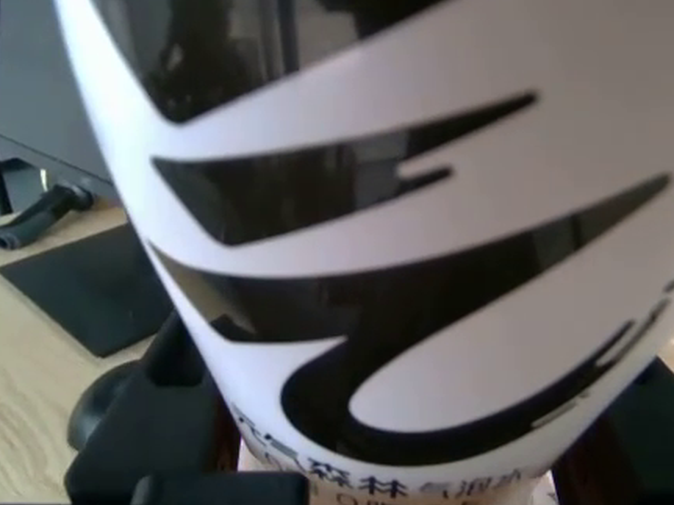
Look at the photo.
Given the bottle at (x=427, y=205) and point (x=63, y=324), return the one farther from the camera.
Point (x=63, y=324)

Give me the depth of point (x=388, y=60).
37 millimetres

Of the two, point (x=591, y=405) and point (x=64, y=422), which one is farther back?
Point (x=64, y=422)

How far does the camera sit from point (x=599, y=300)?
49 millimetres

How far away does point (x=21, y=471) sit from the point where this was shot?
301 millimetres

